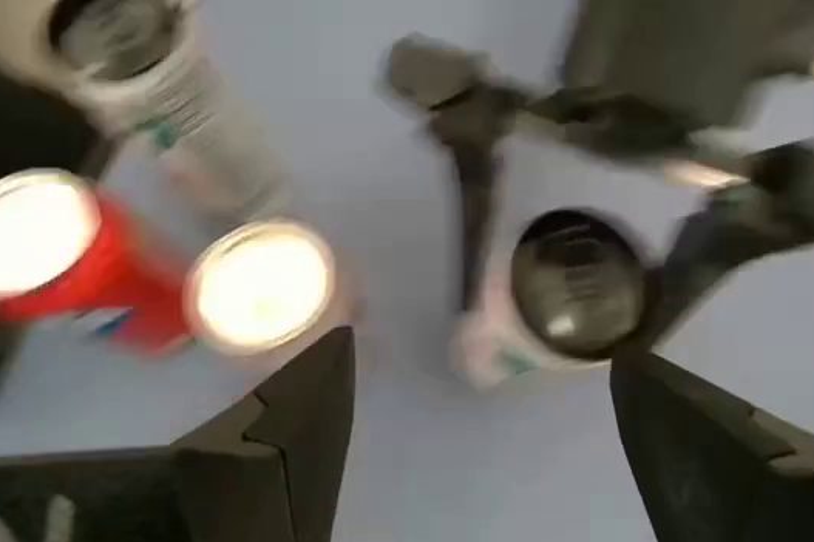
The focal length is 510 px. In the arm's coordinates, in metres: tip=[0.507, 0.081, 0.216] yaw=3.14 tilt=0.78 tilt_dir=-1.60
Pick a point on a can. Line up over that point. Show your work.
Can: pixel (51, 254)
Spot straight below the gripper: (452, 453)
Offset right in the image ≈ -0.173 m
Offset up in the image ≈ 0.067 m
Image right, in the arm's axes = (cos(yaw), sin(yaw)) = (cos(3.14), sin(3.14)) = (-1.000, 0.002)
Image up, in the arm's axes = (-sin(yaw), cos(yaw)) = (-0.002, -1.000)
Move = offset right * image right + offset up * image up = -0.173 * (-1.000, 0.002) + 0.067 * (-0.002, -1.000) = (0.173, -0.067) m
Target = tip + move = (0.507, 0.081) + (0.173, -0.067) = (0.680, 0.014) m
Distance to move = sqrt(0.173^2 + (-0.067)^2) = 0.186 m
Lined up to begin with (within 0.02 m)? 0.186 >= 0.02, so no
